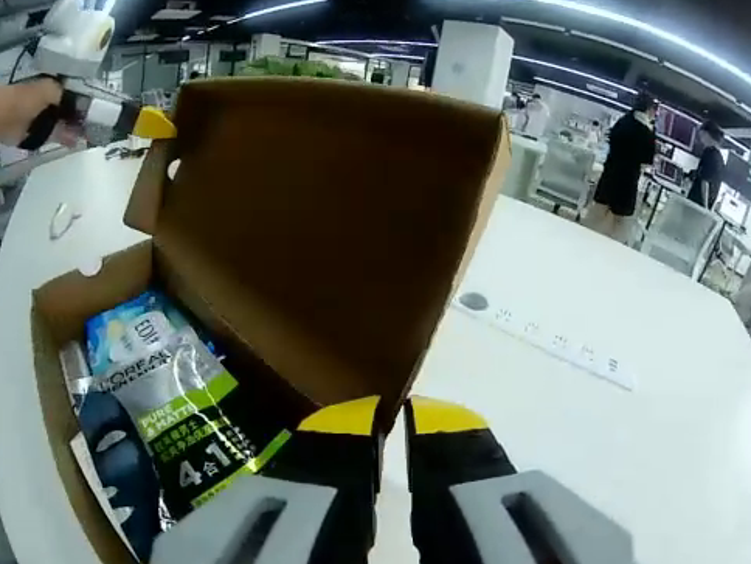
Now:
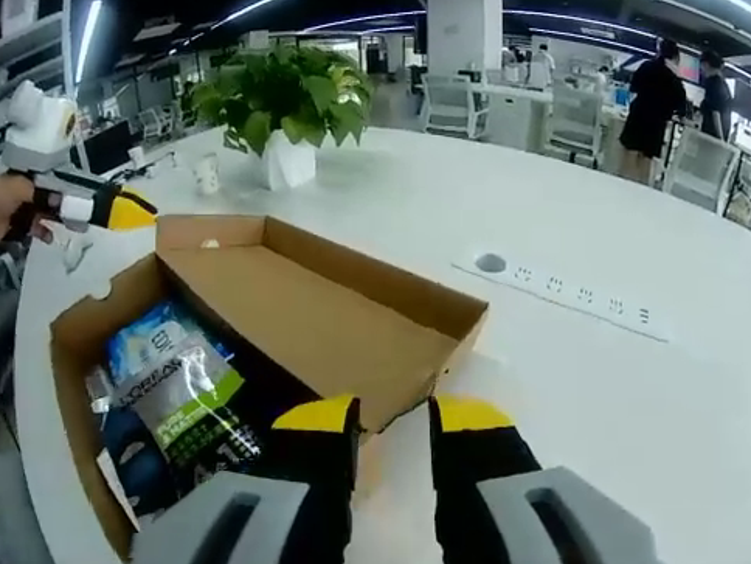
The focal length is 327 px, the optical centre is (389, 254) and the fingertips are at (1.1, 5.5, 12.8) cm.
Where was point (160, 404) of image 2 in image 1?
[146, 395]
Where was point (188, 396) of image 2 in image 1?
[176, 392]
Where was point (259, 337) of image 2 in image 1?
[256, 341]
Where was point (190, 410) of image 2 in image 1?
[178, 406]
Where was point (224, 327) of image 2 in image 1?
[217, 326]
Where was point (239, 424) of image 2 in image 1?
[230, 426]
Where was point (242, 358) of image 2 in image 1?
[234, 360]
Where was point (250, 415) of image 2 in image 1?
[240, 419]
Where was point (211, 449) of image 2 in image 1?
[200, 448]
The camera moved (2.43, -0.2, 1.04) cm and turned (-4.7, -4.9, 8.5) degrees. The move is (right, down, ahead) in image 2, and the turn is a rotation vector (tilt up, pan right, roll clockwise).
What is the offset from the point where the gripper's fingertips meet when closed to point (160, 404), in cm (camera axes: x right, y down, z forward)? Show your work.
In image 1: (146, 395)
Lens distortion: too large to triangulate
Estimated depth ≈ 16.0 cm
Right of the camera ≈ -15.1 cm
Down from the camera ≈ 9.9 cm
From the fingertips = (right, down, depth) − fingertips = (-15.1, 9.9, 16.0) − (1.1, 5.5, 12.8) = (-16.2, 4.4, 3.2) cm
If I closed now, would that point be between the fingertips? no
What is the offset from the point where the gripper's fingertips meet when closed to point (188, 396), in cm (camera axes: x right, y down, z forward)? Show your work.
In image 1: (176, 392)
Lens distortion: too large to triangulate
Estimated depth ≈ 16.9 cm
Right of the camera ≈ -13.0 cm
Down from the camera ≈ 9.3 cm
From the fingertips = (right, down, depth) − fingertips = (-13.0, 9.3, 16.9) − (1.1, 5.5, 12.8) = (-14.1, 3.8, 4.1) cm
If I closed now, would that point be between the fingertips? no
